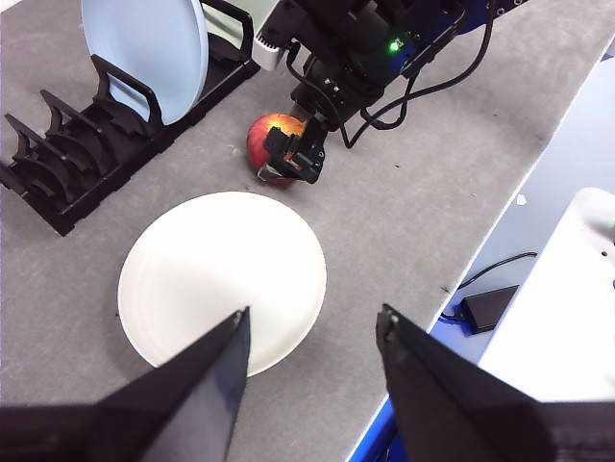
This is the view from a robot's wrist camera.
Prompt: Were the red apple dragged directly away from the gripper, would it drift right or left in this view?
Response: left

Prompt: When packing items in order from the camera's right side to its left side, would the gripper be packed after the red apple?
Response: no

